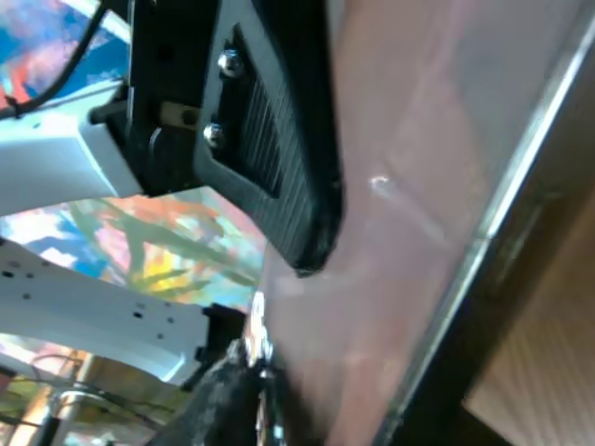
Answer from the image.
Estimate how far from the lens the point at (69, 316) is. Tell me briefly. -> Maybe 334 mm.
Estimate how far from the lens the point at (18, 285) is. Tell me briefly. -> Maybe 319 mm.
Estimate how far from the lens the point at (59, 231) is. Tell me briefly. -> Maybe 1143 mm.
